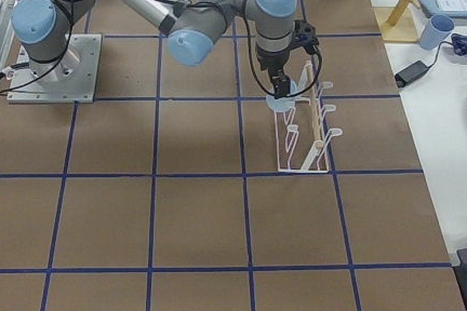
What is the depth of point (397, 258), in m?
0.950
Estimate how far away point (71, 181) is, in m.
1.054
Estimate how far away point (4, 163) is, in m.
1.076
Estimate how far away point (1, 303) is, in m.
0.908
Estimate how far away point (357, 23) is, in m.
1.312
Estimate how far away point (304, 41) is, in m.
0.853
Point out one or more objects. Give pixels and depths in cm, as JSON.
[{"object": "white wire cup rack", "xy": [302, 136], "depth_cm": 110.7}, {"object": "wooden mug tree stand", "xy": [400, 23], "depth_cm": 139.7}, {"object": "black power adapter", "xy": [410, 73], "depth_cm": 127.9}]
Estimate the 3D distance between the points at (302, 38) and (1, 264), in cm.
87.0
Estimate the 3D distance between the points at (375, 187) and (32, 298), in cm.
87.8
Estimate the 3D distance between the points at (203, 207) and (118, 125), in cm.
33.8
